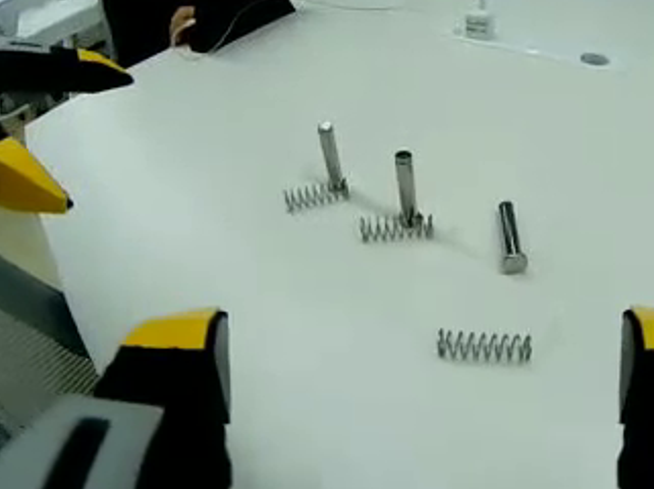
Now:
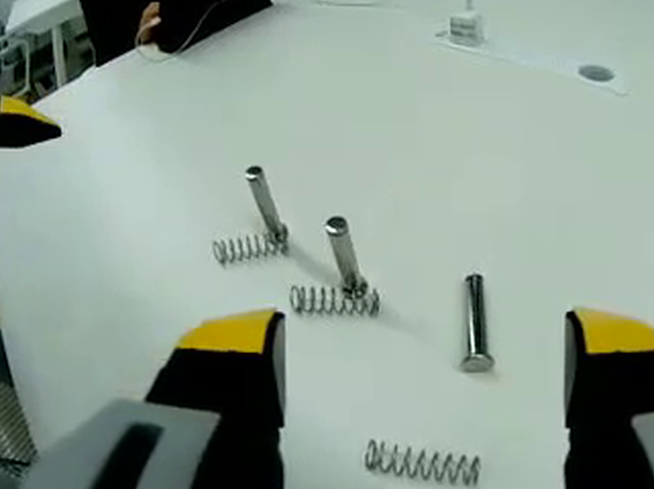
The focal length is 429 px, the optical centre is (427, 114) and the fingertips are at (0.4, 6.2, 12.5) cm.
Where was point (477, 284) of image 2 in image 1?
[508, 209]
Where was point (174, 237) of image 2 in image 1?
[242, 193]
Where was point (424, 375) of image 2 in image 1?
[473, 280]
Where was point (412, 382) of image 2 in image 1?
[466, 284]
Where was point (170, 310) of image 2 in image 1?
[247, 249]
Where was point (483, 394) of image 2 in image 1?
[523, 290]
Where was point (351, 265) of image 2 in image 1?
[411, 198]
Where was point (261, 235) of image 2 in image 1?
[324, 185]
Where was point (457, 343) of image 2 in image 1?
[497, 253]
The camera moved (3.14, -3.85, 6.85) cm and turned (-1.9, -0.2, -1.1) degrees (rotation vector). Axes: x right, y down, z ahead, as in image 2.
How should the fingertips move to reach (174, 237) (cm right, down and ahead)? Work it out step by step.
Same point in image 1: (242, 193)
Lens distortion: too large to triangulate
Depth by eye ~ 27.5 cm
Right of the camera ~ -19.2 cm
Down from the camera ~ 9.3 cm
From the fingertips = (right, down, depth) - fingertips = (-19.2, 9.3, 27.5) - (0.4, 6.2, 12.5) = (-19.6, 3.1, 15.0) cm
If I closed now, would that point be between the fingertips? no
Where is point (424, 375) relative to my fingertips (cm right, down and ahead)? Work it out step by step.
Same point in image 1: (473, 280)
Lens distortion: too large to triangulate
Depth by eye ~ 19.2 cm
Right of the camera ~ -0.1 cm
Down from the camera ~ 13.5 cm
From the fingertips = (right, down, depth) - fingertips = (-0.1, 13.5, 19.2) - (0.4, 6.2, 12.5) = (-0.5, 7.3, 6.7) cm
If I closed now, would that point be between the fingertips? no
